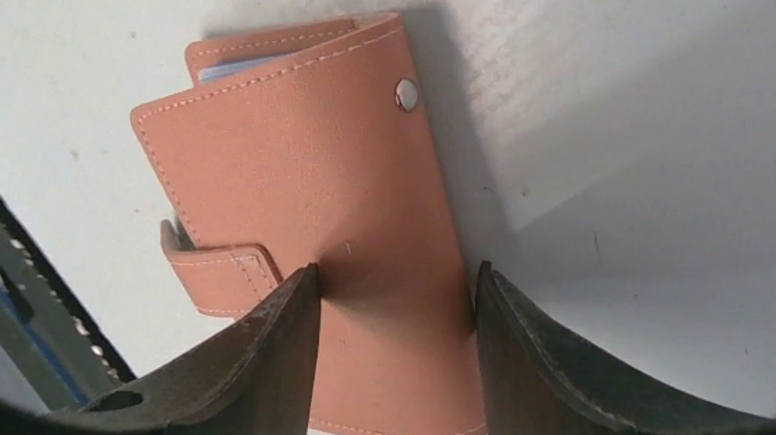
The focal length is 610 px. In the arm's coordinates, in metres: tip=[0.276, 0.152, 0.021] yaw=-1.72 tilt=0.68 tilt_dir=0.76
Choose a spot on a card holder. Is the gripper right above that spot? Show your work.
Card holder: at (287, 146)
Spot straight below the gripper: (397, 279)
Error right in the picture ≈ -0.021 m
Error up in the picture ≈ 0.033 m
Picture right, in the arm's axes = (cos(yaw), sin(yaw)) = (cos(-1.72), sin(-1.72)) = (-0.149, -0.989)
Picture up, in the arm's axes = (-sin(yaw), cos(yaw)) = (0.989, -0.149)
Move = error right × picture right + error up × picture up = -0.021 × (-0.149, -0.989) + 0.033 × (0.989, -0.149) = (0.036, 0.016) m
Goal = tip + move = (0.276, 0.152) + (0.036, 0.016) = (0.312, 0.168) m
Distance to move = √(0.036² + 0.016²) = 0.039 m
Lined up (within 0.02 m)? 0.039 ≥ 0.02, so no
